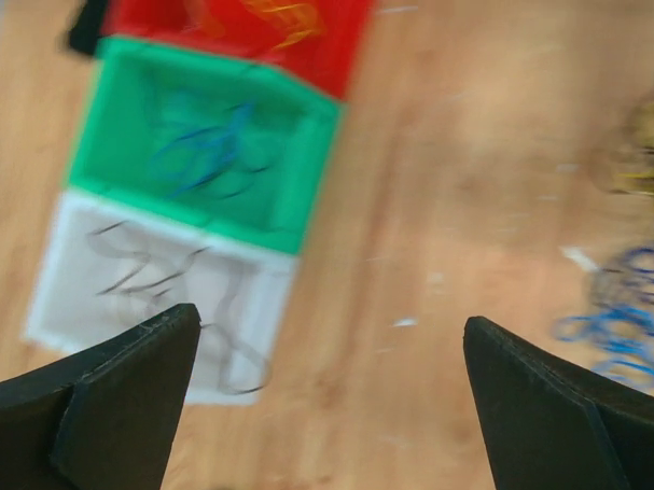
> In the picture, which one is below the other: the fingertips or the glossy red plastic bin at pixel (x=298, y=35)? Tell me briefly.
In the picture, the fingertips are below the glossy red plastic bin at pixel (x=298, y=35).
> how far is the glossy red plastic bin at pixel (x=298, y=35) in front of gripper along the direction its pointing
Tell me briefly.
The glossy red plastic bin at pixel (x=298, y=35) is 31.1 centimetres ahead.
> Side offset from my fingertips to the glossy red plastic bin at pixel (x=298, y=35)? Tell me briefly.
It comes to 3.2 centimetres left.
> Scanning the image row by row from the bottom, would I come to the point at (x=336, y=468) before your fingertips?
Yes.
